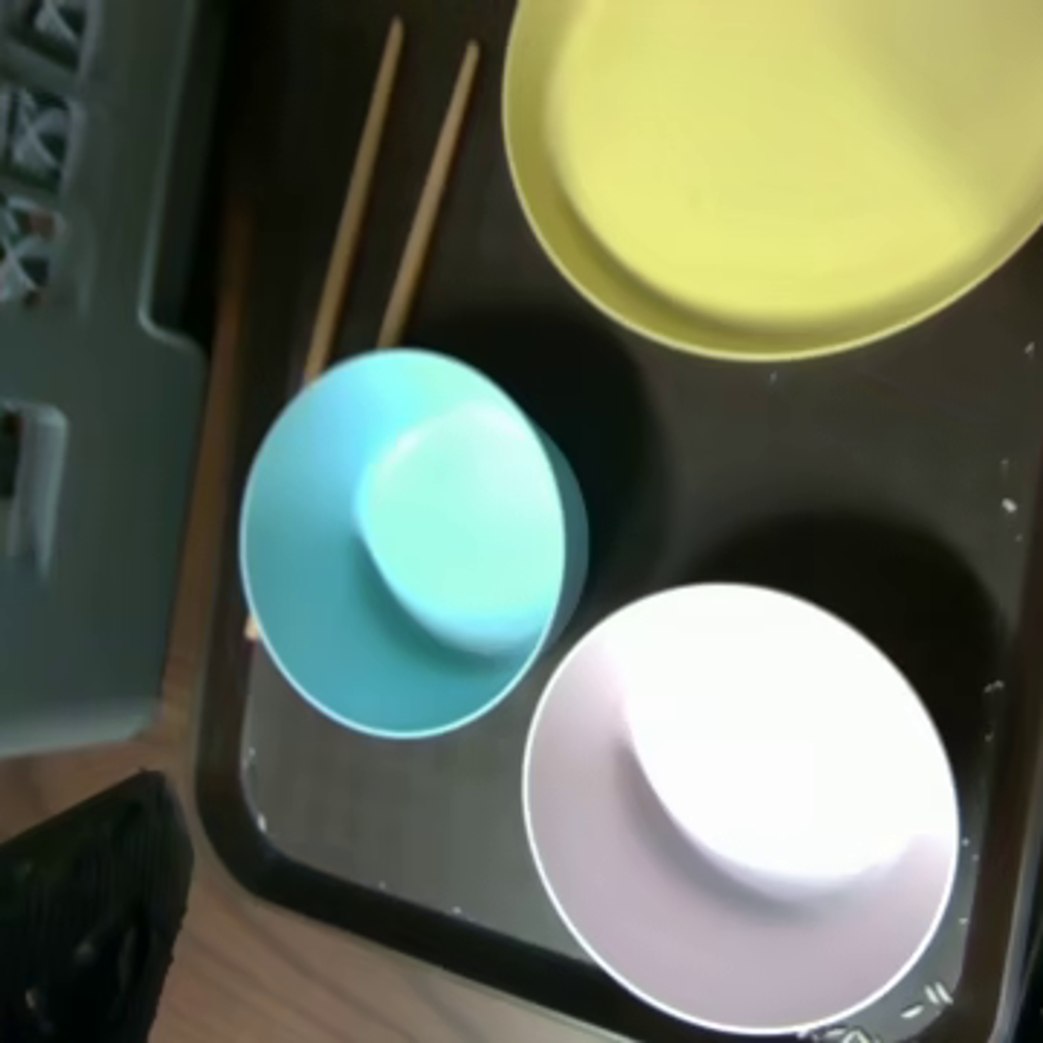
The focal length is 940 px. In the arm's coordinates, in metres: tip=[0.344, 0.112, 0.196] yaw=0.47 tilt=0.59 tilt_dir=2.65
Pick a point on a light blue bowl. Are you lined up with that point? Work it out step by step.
Light blue bowl: at (412, 502)
Where the gripper would land: (855, 674)
Error right in the image: about -0.159 m
Error up in the image: about 0.052 m
Image right, in the arm's axes = (cos(yaw), sin(yaw)) = (cos(0.47), sin(0.47)) = (0.892, 0.453)
Image up, in the arm's axes = (-sin(yaw), cos(yaw)) = (-0.453, 0.892)
Move = error right * image right + error up * image up = -0.159 * (0.892, 0.453) + 0.052 * (-0.453, 0.892) = (-0.165, -0.026) m
New position = tip + move = (0.344, 0.112) + (-0.165, -0.026) = (0.179, 0.086) m
Distance to move = sqrt((-0.165)^2 + (-0.026)^2) = 0.167 m
Lined up (within 0.02 m)? 0.167 >= 0.02, so no
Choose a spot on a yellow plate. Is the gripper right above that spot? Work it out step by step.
Yellow plate: at (792, 160)
Where the gripper would land: (855, 674)
Error right in the image: about -0.021 m
Error up in the image: about 0.155 m
Image right, in the arm's axes = (cos(yaw), sin(yaw)) = (cos(0.47), sin(0.47)) = (0.892, 0.453)
Image up, in the arm's axes = (-sin(yaw), cos(yaw)) = (-0.453, 0.892)
Move = error right * image right + error up * image up = -0.021 * (0.892, 0.453) + 0.155 * (-0.453, 0.892) = (-0.089, 0.129) m
New position = tip + move = (0.344, 0.112) + (-0.089, 0.129) = (0.255, 0.241) m
Distance to move = sqrt((-0.089)^2 + 0.129^2) = 0.157 m
Lined up (within 0.02 m)? 0.157 >= 0.02, so no
